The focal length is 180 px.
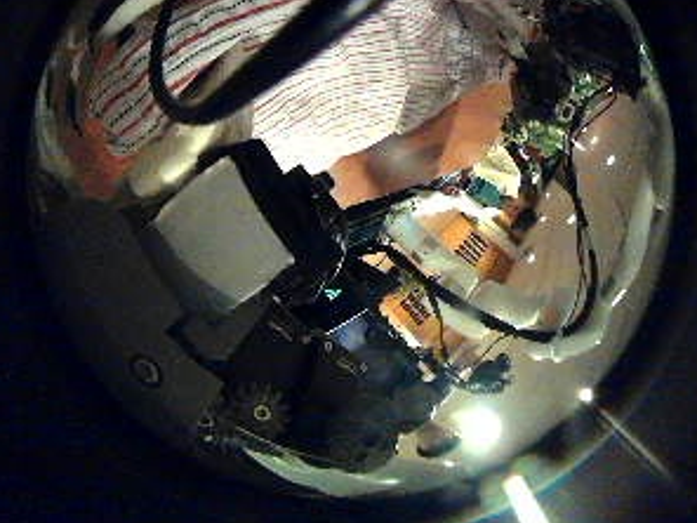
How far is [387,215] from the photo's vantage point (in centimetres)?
51.5

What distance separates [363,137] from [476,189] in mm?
1292

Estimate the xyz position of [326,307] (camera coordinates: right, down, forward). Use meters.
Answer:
(-0.062, 0.133, 0.537)

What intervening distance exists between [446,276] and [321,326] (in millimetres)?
345

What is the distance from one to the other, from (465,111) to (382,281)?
1.701 ft

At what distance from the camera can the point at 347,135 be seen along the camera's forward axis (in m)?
0.156

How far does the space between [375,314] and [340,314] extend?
0.096m

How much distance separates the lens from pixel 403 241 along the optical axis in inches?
21.12

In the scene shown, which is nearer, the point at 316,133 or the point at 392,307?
the point at 316,133

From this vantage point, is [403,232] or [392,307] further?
[392,307]

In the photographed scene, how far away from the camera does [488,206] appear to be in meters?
1.050

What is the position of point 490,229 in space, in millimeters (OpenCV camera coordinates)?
(4803, -583, 5109)

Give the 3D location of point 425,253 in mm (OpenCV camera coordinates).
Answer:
(215, -12, 502)

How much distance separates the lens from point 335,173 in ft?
0.652

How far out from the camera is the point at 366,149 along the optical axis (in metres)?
0.191

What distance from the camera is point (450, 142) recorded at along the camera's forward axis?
30.4cm

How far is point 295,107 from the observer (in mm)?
105

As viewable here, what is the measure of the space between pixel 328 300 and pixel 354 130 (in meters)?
0.485

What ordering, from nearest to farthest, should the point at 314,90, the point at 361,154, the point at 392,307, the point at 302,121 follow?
the point at 314,90 → the point at 302,121 → the point at 361,154 → the point at 392,307

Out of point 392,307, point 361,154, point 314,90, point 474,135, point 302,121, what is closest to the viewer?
point 314,90

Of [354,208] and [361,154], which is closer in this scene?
[361,154]

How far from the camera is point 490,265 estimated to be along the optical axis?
5317 mm

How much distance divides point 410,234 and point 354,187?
32.9 cm
